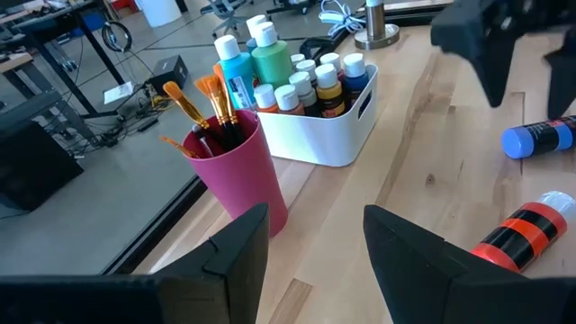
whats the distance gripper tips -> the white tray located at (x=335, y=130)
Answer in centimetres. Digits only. 20.7
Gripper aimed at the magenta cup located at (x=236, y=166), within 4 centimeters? No.
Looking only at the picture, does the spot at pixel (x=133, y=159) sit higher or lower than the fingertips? Higher.
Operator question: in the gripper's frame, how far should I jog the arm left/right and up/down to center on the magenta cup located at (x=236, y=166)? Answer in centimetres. 5.7 left, then 3.2 down
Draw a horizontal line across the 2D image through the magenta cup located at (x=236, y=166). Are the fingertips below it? Yes.
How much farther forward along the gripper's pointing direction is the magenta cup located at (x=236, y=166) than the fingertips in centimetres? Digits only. 13.7
